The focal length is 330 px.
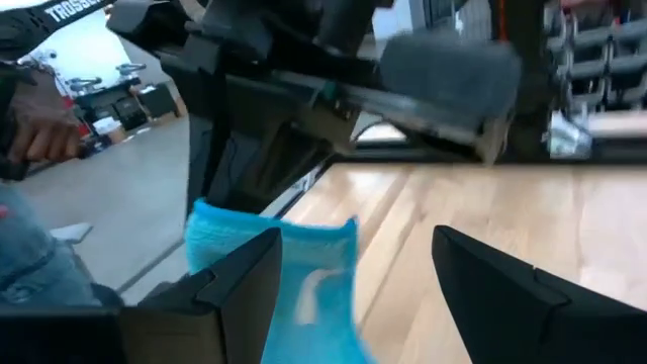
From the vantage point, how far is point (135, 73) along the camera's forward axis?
5071mm

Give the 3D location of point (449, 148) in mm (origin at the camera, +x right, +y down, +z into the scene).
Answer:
(49, -14, 127)

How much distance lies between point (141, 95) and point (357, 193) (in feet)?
18.594

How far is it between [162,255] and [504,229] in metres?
2.215

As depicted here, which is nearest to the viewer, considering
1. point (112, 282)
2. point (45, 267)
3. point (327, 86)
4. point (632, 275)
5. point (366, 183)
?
point (327, 86)

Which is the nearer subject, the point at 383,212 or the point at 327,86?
the point at 327,86

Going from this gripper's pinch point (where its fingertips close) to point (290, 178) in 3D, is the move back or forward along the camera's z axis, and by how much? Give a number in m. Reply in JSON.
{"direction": "forward", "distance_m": 0.033}

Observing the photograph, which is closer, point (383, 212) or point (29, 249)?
point (383, 212)

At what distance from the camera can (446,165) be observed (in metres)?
0.597

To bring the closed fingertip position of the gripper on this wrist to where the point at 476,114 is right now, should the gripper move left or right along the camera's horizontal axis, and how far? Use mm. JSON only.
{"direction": "right", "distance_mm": 25}

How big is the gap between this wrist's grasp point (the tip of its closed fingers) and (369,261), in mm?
341

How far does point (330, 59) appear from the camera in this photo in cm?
11.6

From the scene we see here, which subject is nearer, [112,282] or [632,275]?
[632,275]

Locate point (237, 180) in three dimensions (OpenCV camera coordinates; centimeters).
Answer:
(-3.3, -0.2, 12.5)

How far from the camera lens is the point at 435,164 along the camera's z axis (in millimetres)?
611

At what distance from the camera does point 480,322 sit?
7.9 centimetres

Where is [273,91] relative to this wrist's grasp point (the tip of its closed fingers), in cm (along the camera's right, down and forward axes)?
(-2.8, -5.0, 0.1)

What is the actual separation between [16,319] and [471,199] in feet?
1.717

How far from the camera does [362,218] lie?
52.2cm

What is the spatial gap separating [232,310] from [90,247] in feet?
10.065

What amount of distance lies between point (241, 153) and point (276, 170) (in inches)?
0.68

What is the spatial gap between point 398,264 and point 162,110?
5866 millimetres

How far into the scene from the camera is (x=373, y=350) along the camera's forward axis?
0.325 meters

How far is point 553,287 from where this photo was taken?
2.54 inches

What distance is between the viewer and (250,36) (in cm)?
11.9

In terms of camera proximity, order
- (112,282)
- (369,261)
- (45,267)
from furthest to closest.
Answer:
(112,282) > (45,267) > (369,261)

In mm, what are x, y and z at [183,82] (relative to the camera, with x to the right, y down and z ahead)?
(-56, -41, 129)
